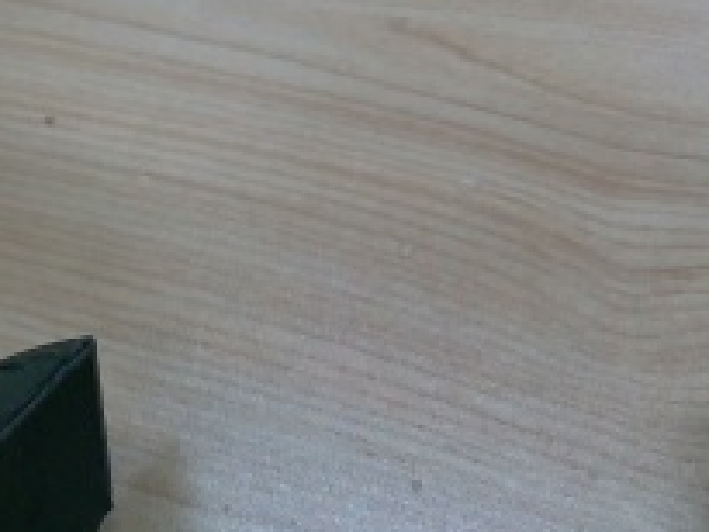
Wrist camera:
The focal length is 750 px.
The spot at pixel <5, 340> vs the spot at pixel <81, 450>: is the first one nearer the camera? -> No
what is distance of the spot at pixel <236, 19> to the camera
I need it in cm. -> 15.6cm
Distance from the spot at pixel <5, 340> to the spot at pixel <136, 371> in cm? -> 2.3cm
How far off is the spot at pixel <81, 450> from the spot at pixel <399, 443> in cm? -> 4.4cm
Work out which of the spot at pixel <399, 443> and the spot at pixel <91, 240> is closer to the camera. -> The spot at pixel <399, 443>
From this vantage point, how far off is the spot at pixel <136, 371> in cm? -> 11.4cm
